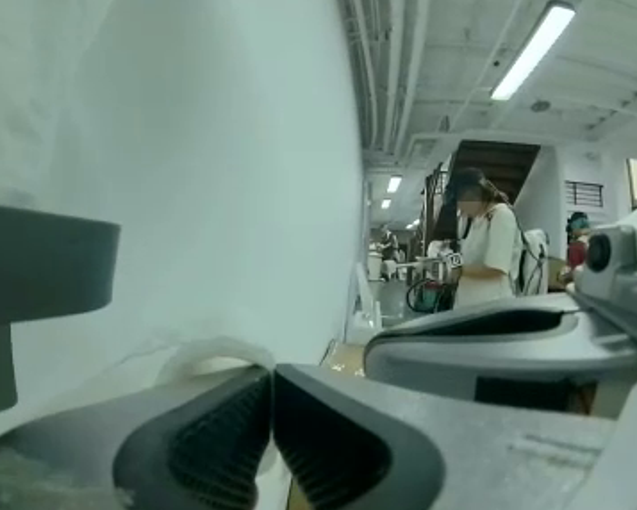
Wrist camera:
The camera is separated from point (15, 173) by 68 millimetres.
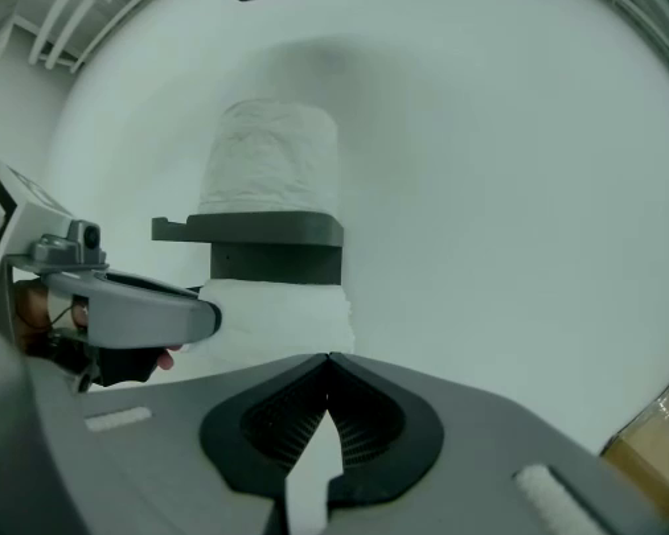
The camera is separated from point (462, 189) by 180 millimetres.
